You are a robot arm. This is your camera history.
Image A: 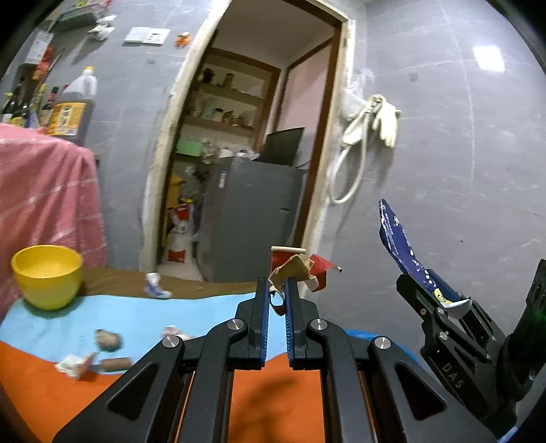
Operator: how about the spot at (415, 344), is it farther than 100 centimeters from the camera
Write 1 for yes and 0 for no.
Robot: 0
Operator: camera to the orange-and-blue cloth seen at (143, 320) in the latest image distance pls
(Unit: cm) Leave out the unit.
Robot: 23.1
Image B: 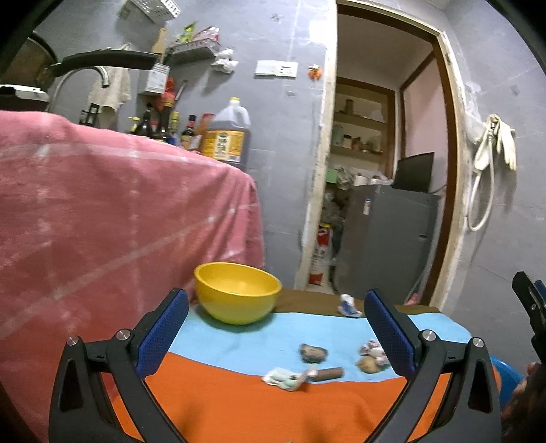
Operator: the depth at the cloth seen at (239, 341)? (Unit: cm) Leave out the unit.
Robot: 25.4
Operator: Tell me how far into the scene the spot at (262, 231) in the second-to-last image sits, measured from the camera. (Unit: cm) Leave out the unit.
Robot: 126.7
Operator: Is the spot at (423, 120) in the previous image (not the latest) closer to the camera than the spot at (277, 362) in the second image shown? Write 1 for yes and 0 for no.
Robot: 0
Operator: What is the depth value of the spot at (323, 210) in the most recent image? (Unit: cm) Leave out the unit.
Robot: 172.4
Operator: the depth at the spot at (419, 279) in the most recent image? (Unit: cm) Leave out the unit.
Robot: 104.8
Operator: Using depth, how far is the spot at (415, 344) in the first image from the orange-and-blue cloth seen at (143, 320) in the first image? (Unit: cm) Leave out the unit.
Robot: 81.0
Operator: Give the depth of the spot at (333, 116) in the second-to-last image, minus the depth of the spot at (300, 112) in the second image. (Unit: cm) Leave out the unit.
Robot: 17.8
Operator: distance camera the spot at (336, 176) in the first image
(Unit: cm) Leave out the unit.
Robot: 92.3
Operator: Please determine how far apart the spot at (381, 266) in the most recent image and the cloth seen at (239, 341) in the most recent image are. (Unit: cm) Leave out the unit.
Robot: 110.5
